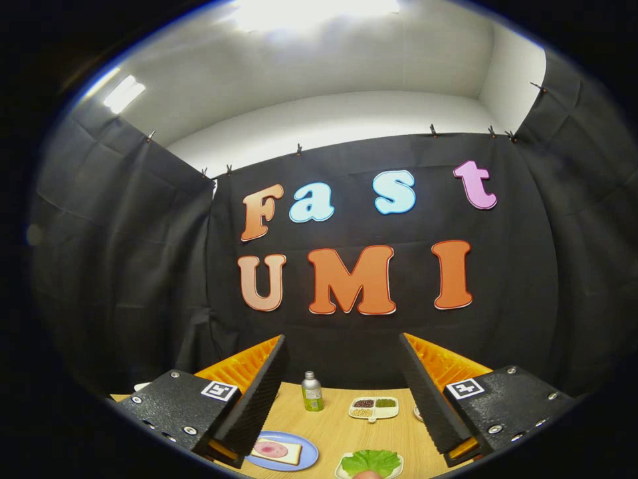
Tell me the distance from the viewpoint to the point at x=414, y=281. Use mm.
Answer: approximately 804 mm
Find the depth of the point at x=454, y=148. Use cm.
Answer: approximately 96.3 cm
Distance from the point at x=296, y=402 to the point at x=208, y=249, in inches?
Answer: approximately 46.2 in
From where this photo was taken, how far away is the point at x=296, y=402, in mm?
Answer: approximately 586 mm
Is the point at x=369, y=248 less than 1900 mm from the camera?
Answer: yes
